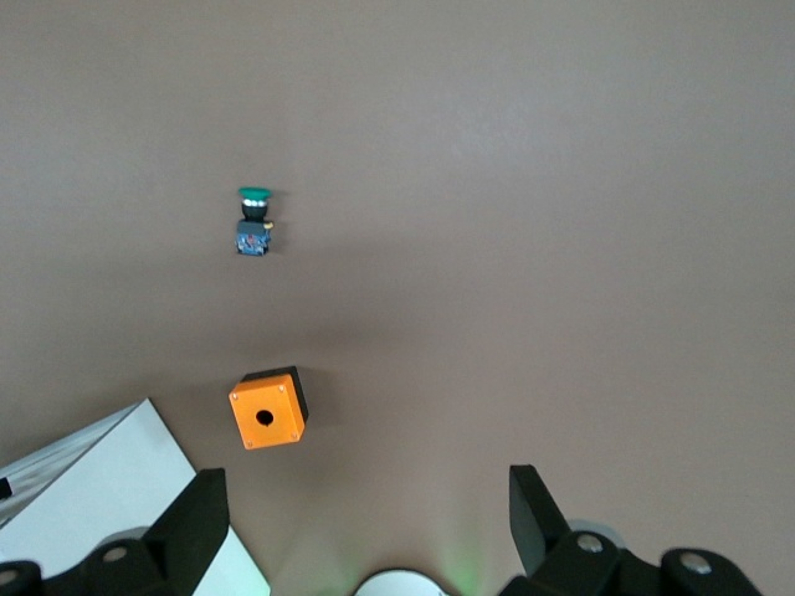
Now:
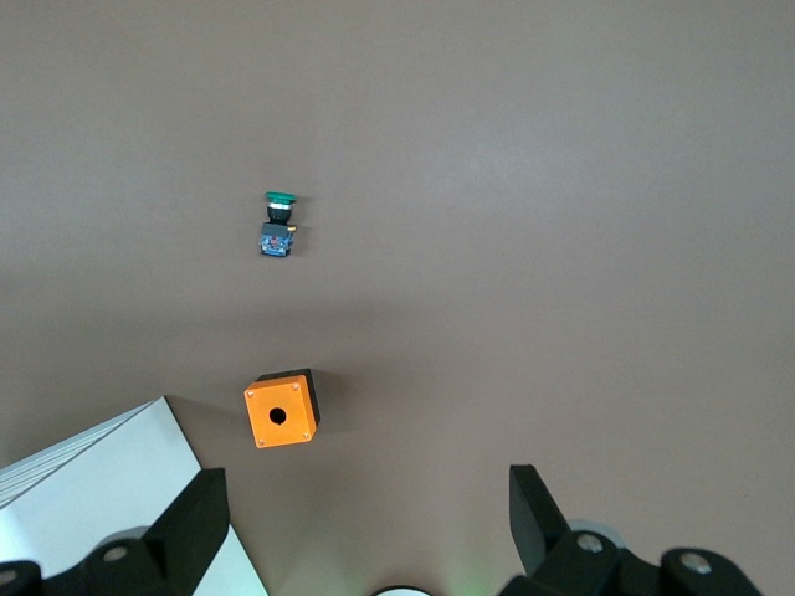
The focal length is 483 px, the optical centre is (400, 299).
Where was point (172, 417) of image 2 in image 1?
[158, 419]
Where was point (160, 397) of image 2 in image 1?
[145, 400]
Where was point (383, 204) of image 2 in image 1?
[363, 196]
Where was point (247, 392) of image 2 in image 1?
[232, 395]
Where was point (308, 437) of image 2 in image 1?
[297, 437]
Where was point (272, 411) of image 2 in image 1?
[259, 413]
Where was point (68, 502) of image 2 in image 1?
[53, 525]
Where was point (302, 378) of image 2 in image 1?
[288, 378]
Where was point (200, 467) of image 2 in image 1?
[193, 467]
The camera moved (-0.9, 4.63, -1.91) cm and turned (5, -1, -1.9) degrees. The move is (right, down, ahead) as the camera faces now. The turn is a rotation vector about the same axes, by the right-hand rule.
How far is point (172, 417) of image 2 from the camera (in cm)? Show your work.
Same point in image 1: (158, 419)
Lens distortion: small
Corrected for the turn = (158, 419) rotated by (-5, 1, 1.9) degrees = (158, 455)
Parallax in y = 455 - 417 = 38 px
Pixels from centre = 455 - 299 = 156 px
Depth = (focal length * move down - pixels from centre * move ahead) / parallax = (483 * 4.63 - 156 * (-1.91)) / 38 = (2236.29 - (-297.96)) / 38 = 2534.25 / 38 = 66.7 cm
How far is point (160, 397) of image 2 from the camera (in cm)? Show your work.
Same point in image 1: (145, 400)
Lens distortion: small
Corrected for the turn = (145, 400) rotated by (-5, 1, 1.9) degrees = (146, 435)
Parallax in y = 435 - 397 = 38 px
Pixels from centre = 435 - 299 = 136 px
Depth = (focal length * move down - pixels from centre * move ahead) / parallax = (483 * 4.63 - 136 * (-1.91)) / 38 = (2236.29 - (-259.76)) / 38 = 2496.05 / 38 = 65.7 cm
